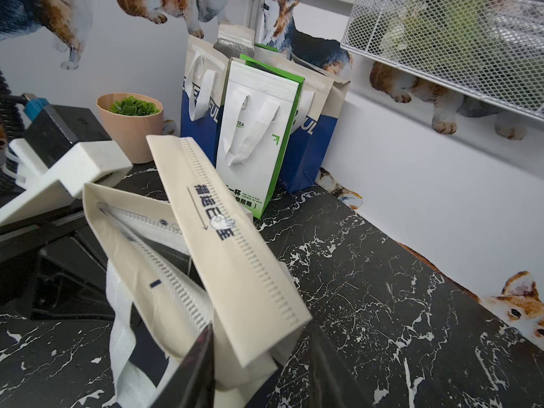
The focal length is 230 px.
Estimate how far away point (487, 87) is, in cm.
33.7
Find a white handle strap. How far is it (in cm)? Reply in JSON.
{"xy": [306, 109], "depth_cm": 52.3}
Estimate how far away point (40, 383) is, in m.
0.251
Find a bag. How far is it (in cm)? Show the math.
Pixel: (263, 89)
Edge pixels: (220, 128), (286, 146)
Span in the image = √((286 - 220)² + (146 - 128)²) = 68 px
Physical span ≈ 12.5 cm
Depth = focal length × physical span / span in the image = 230 × 12.5 / 68 = 42.3 cm
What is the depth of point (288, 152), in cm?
58.6
